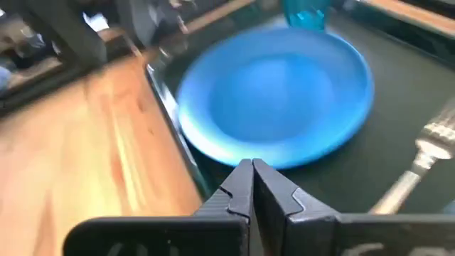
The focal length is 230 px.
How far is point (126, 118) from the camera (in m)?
0.360
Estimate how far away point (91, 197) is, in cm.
28.7
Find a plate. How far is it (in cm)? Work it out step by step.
Position in the image: (275, 92)
Edges: (177, 98), (372, 98)
Apparent size = 372 - 177 = 195 px
Actual size: about 24.0 cm
Depth = focal length * actual size / apparent size = 230 * 24.0 / 195 = 28.3 cm
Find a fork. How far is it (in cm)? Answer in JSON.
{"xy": [435, 141], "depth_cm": 22.9}
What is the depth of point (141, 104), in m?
0.371
